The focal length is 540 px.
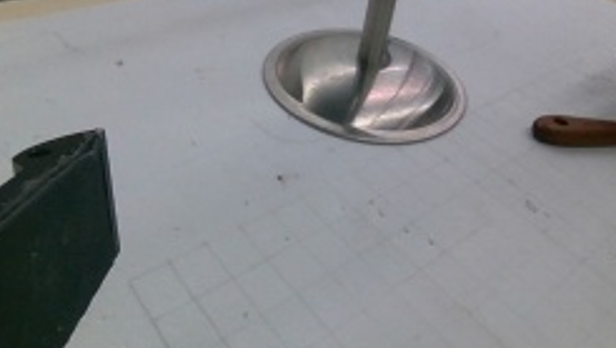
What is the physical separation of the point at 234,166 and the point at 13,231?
0.804ft

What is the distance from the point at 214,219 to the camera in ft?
0.919

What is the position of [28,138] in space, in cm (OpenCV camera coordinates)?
(-15.9, -2.0, 30.8)

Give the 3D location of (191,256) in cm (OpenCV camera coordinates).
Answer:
(-5.5, 3.8, 26.0)

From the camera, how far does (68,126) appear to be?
32.0cm

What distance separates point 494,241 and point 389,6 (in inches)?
6.47

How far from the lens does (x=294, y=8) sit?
0.476 meters

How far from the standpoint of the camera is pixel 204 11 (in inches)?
17.63

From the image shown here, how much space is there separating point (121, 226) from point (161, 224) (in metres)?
0.019

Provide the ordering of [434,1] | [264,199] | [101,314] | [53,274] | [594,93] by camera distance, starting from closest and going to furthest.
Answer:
[53,274], [101,314], [264,199], [594,93], [434,1]

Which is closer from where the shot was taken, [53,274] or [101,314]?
[53,274]

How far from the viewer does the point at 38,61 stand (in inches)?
14.37

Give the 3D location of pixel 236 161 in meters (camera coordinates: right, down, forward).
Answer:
(-0.041, -0.008, 0.315)

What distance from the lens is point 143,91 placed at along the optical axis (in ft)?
1.167

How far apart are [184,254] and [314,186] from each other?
0.083 m

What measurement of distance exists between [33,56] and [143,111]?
10.1 cm

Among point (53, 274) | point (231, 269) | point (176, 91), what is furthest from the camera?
point (176, 91)

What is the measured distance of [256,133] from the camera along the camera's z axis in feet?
1.101

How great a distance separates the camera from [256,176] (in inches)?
12.10

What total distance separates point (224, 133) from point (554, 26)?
0.375m

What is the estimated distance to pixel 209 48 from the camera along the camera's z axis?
0.405 meters

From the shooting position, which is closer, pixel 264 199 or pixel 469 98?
pixel 264 199

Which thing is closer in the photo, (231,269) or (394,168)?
(231,269)
